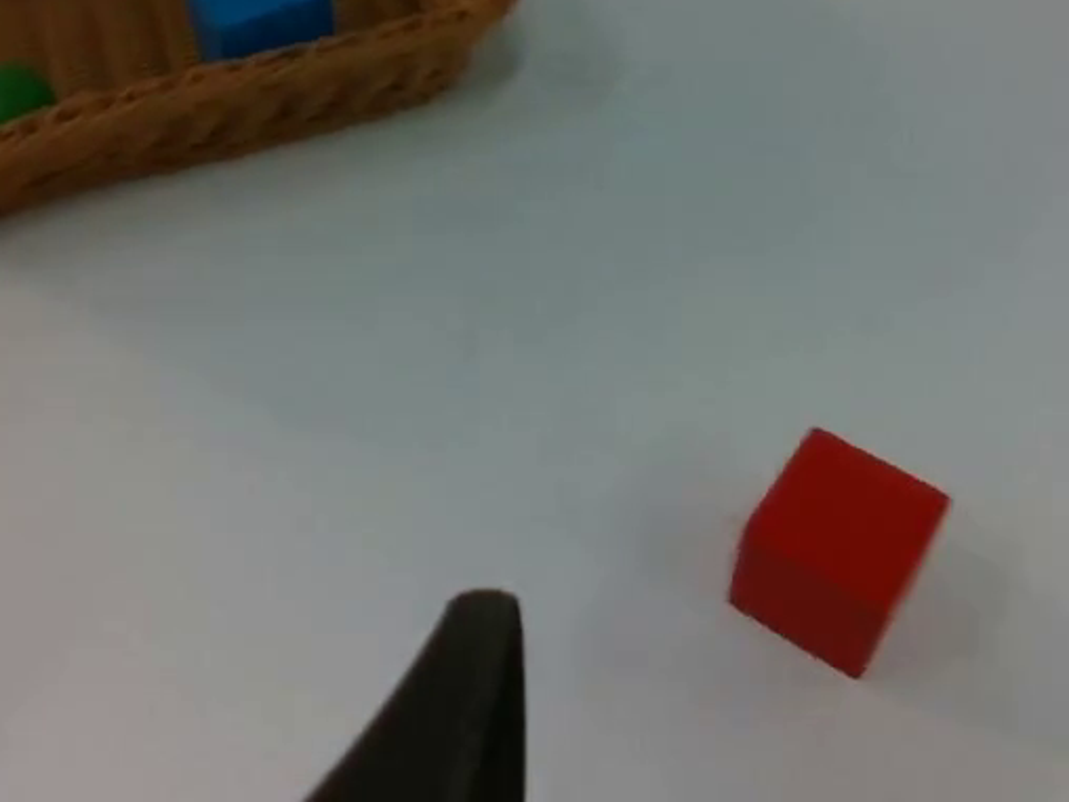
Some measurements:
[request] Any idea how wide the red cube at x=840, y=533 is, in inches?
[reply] 1.9 in.
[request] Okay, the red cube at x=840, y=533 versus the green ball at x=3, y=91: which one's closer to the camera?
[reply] The red cube.
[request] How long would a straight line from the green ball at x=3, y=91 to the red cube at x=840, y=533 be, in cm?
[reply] 36.4 cm.
